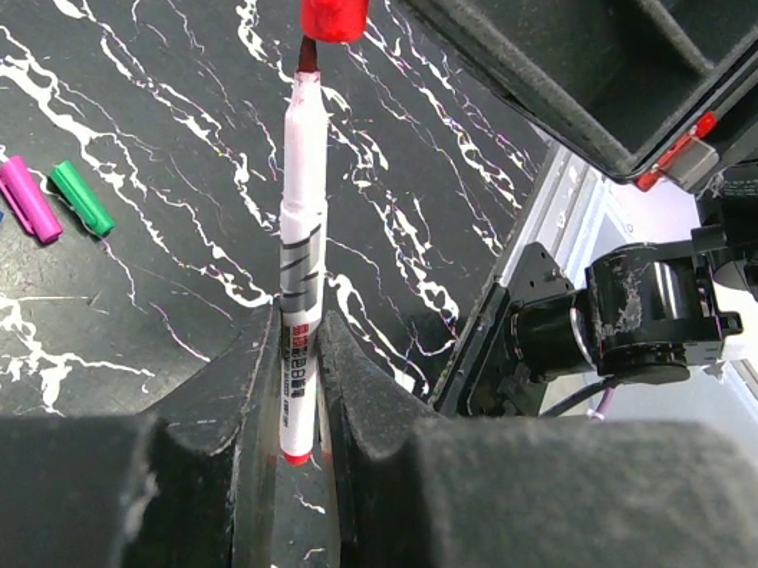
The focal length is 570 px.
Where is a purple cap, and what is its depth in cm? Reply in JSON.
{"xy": [17, 184], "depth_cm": 26.2}
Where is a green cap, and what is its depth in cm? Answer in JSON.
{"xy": [96, 220], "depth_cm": 28.0}
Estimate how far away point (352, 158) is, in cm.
41.5
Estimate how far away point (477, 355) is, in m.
0.423
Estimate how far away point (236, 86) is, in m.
0.371
